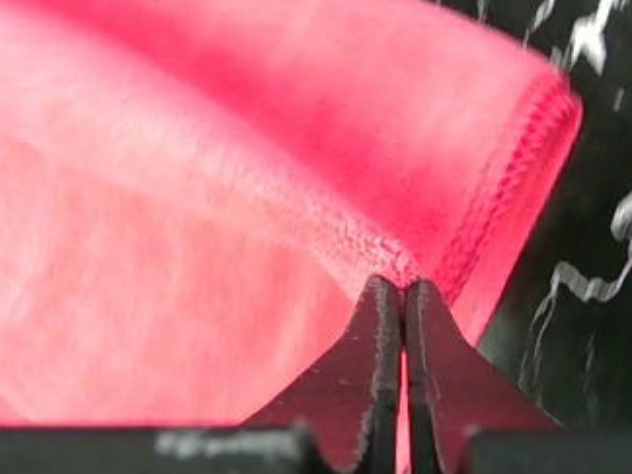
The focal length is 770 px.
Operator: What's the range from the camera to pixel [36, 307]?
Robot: 26.9 centimetres
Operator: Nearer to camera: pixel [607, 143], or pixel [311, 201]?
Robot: pixel [311, 201]
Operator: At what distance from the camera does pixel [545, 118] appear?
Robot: 17.9 centimetres
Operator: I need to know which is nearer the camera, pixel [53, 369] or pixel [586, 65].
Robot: pixel [586, 65]
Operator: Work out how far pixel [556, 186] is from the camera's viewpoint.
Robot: 21.1 centimetres
